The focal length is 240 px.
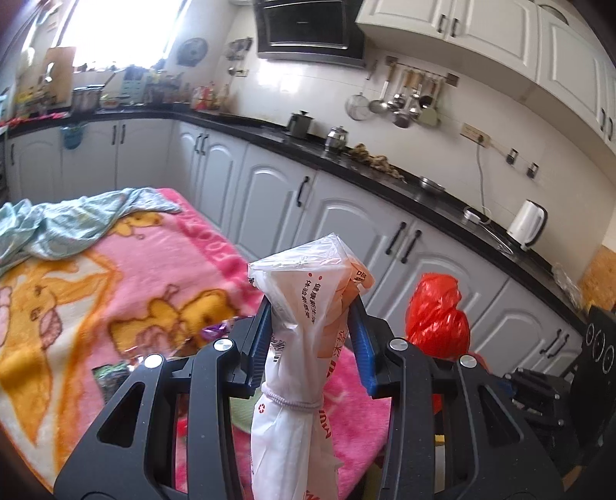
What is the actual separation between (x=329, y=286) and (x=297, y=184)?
0.856 metres

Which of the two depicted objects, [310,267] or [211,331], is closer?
[310,267]

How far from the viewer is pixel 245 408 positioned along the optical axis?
0.197m

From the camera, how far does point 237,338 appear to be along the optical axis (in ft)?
0.264

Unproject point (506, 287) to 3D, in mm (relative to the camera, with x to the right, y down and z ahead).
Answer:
(646, 140, 562)

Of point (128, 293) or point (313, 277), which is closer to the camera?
point (313, 277)

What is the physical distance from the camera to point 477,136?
894 mm

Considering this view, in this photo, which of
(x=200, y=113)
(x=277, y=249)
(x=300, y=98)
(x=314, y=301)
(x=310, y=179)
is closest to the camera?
(x=314, y=301)

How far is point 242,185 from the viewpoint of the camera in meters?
1.086

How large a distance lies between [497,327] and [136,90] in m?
2.646

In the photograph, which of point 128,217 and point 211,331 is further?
point 128,217

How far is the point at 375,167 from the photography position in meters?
1.083

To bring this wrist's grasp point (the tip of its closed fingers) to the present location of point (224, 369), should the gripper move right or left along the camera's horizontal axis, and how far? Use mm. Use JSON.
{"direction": "left", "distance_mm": 27}

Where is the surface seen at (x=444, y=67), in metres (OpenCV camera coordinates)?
(0.746, -0.970, 0.854)

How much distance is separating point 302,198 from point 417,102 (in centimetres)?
81.4

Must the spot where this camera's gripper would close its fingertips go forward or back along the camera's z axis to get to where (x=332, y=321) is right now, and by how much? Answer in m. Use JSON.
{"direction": "back", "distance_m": 0.034}

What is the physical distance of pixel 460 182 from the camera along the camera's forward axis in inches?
39.89

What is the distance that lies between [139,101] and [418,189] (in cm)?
211.4

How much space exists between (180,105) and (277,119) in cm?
83.5

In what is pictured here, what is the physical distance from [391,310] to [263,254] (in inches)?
24.96

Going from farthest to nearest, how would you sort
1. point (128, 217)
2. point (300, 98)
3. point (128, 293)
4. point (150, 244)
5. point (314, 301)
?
1. point (300, 98)
2. point (128, 217)
3. point (150, 244)
4. point (128, 293)
5. point (314, 301)

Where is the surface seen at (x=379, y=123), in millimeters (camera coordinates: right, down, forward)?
(399, -684, 1170)

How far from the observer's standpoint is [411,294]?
76.8 cm

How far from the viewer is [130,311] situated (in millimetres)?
259

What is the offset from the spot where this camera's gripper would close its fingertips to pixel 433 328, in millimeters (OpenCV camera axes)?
(84, 21, 4)

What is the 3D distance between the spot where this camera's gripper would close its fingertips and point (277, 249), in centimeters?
94.3

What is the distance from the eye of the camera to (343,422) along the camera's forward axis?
0.234 m
